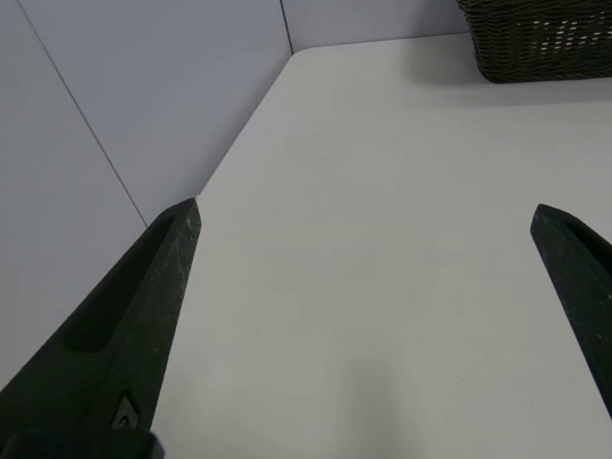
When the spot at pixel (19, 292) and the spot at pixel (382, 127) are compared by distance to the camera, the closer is the spot at pixel (19, 292).
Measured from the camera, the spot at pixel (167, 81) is 383 millimeters away.
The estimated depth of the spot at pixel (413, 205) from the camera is 340 millimeters.
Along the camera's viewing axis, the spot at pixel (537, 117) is 398 millimeters out.
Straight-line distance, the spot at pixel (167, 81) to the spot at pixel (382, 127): 201 millimeters.
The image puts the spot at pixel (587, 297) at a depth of 93 millimeters.
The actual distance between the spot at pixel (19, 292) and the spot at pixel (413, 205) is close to 262 millimeters.
